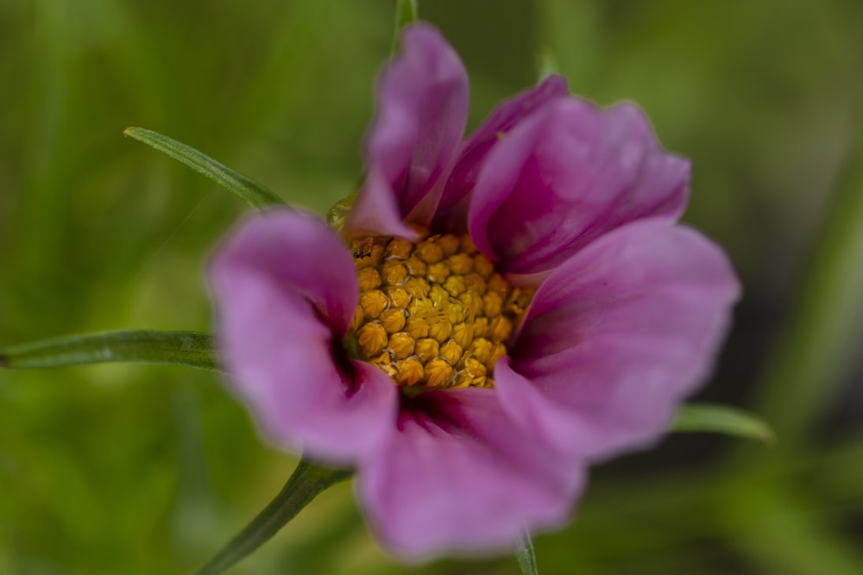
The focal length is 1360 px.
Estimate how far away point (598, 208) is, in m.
0.108
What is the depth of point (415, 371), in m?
0.112
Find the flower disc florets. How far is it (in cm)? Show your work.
Position in the image: (432, 309)
Opposite edges: (351, 249), (505, 351)
Size in the image = sqrt((505 - 351)**2 + (351 - 249)**2) = 185 px
Real size ~ 1.6 cm
Distance = focal length * real size / size in the image = 1360 * 1.6 / 185 = 11.8 cm
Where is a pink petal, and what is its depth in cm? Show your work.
Position in the image: (298, 337)
Opposite edges: (253, 218), (343, 461)
Size in the image = sqrt((343 - 253)**2 + (461 - 218)**2) = 259 px
Real size ~ 1.7 cm
Distance = focal length * real size / size in the image = 1360 * 1.7 / 259 = 8.9 cm
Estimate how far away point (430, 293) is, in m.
0.115
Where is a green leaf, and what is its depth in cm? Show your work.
Position in the image: (210, 169)
Opposite edges: (127, 128), (282, 205)
Size in the image = sqrt((282 - 127)**2 + (205 - 128)**2) = 173 px
Real size ~ 1.3 cm
Distance = focal length * real size / size in the image = 1360 * 1.3 / 173 = 10.2 cm
